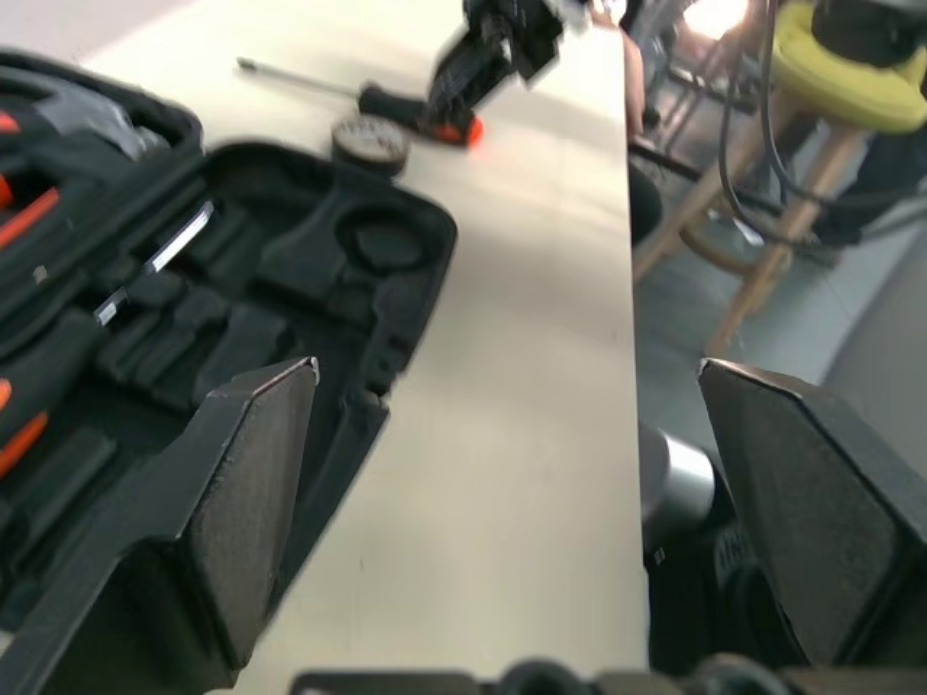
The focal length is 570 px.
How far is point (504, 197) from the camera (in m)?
0.353
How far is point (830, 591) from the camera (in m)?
0.068
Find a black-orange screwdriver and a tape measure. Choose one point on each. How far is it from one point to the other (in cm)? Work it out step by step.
Black-orange screwdriver: at (374, 102), depth ≈ 36.3 cm
Tape measure: at (371, 144), depth ≈ 33.4 cm
Difference in the image plane ≈ 3.8 cm
Depth difference = 36.3 - 33.4 = 2.9 cm
Distance = √(difference in the image plane² + depth difference²) = √(3.8² + 2.9²) = 4.8 cm
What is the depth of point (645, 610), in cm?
20.5
